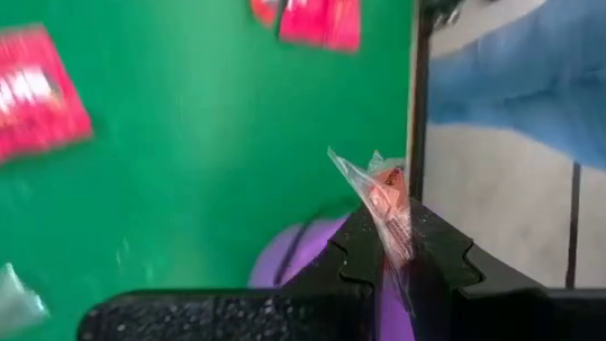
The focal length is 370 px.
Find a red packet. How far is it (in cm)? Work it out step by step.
Position in the image: (41, 115)
Edge pixels: (12, 31), (44, 150)
Span in pixels = sqrt((44 - 12)^2 + (150 - 31)^2) = 123 px
True span: about 8.1 cm
Depth = focal length * true span / span in pixels = 370 * 8.1 / 123 = 24.4 cm
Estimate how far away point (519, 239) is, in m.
1.687
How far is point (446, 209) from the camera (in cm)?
146.8
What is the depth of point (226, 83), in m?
0.303
